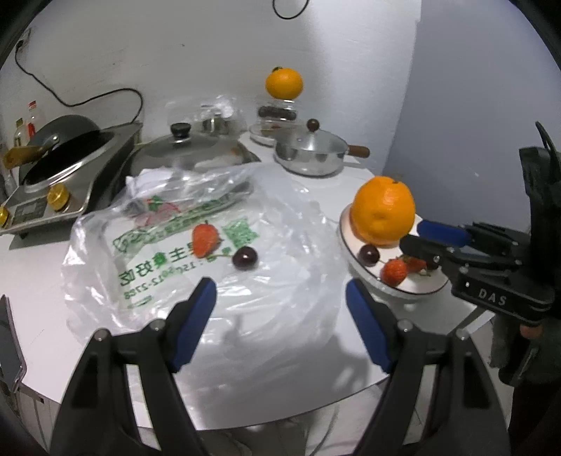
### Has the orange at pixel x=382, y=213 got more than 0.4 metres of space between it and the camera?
No

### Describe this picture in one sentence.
Black gripper parts reach over a white table that holds a crumpled clear sheet with a green pattern, some small round fruits, a plate of fruit and several pieces of cookware.

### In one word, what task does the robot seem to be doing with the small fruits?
Sorting

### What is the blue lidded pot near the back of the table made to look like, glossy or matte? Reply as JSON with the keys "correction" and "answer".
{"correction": "The lidded pot near the back is silver, not blue.", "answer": "glossy"}

